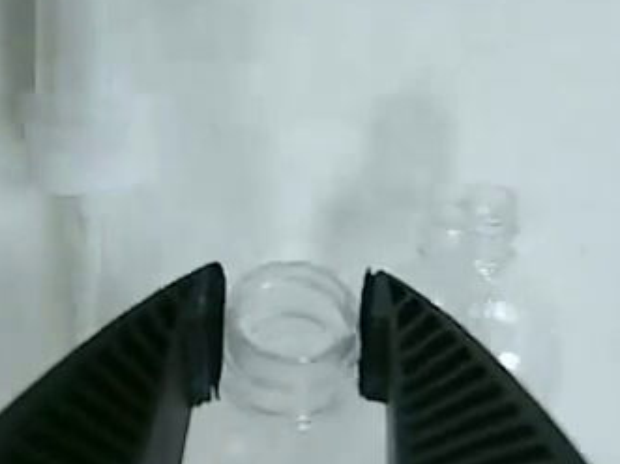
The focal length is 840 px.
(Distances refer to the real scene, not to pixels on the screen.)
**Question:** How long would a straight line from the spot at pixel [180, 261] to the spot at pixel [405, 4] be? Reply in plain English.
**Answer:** The 3D distance between the spot at pixel [180, 261] and the spot at pixel [405, 4] comes to 6.8 cm.

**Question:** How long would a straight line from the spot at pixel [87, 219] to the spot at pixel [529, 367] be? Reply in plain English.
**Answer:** The 3D distance between the spot at pixel [87, 219] and the spot at pixel [529, 367] comes to 10.2 cm.

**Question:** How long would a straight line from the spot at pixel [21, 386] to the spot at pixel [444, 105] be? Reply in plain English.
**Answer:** The 3D distance between the spot at pixel [21, 386] and the spot at pixel [444, 105] comes to 10.5 cm.

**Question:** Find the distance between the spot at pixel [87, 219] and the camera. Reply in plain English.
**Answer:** The spot at pixel [87, 219] is at a depth of 16.8 cm.

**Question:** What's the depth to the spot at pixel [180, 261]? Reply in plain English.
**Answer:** Relative to the camera, the spot at pixel [180, 261] sits at a depth of 17.2 cm.

